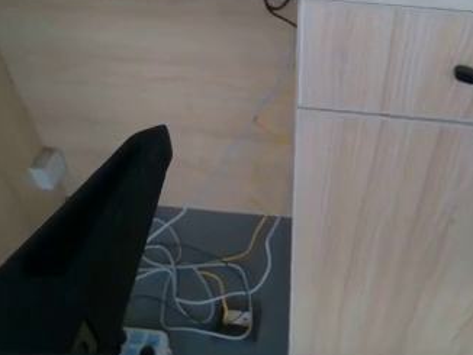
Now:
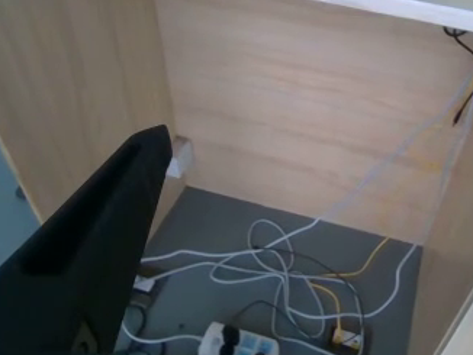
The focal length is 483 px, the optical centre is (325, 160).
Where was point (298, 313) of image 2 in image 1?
[185, 302]
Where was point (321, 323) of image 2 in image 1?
[210, 308]
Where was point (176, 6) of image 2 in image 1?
[4, 14]
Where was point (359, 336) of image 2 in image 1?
[247, 313]
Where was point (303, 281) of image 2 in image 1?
[192, 271]
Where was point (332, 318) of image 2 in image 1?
[219, 299]
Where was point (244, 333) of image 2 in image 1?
[130, 331]
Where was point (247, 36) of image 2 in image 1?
[83, 36]
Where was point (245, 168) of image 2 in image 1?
hidden
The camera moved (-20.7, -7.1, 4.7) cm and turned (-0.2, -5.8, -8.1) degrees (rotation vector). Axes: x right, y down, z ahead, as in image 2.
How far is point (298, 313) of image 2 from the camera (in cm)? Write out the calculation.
Match in image 1: (185, 302)
Lens distortion: small
With the camera's turn undone = (185, 302) rotated by (0.2, 5.8, 8.1) degrees = (219, 279)
Disparity in x = 219 − 298 = -79 px
Pixels from centre = 219 − 325 = -106 px
Depth = (focal length × move right − pixels from centre × move ahead) ÷ disparity = (483 × (-20.7) − (-106) × 4.7) ÷ (-79) = (-9998.1 − (-498.2)) ÷ (-79) = -9499.9 ÷ (-79) = 120.3 cm
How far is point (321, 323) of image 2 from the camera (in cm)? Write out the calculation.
Match in image 1: (210, 308)
Lens distortion: small
With the camera's turn undone = (210, 308) rotated by (0.2, 5.8, 8.1) degrees = (242, 289)
Disparity in x = 242 − 321 = -79 px
Pixels from centre = 242 − 325 = -83 px
Depth = (focal length × move right − pixels from centre × move ahead) ÷ disparity = (483 × (-20.7) − (-83) × 4.7) ÷ (-79) = (-9998.1 − (-390.1)) ÷ (-79) = -9608 ÷ (-79) = 121.6 cm
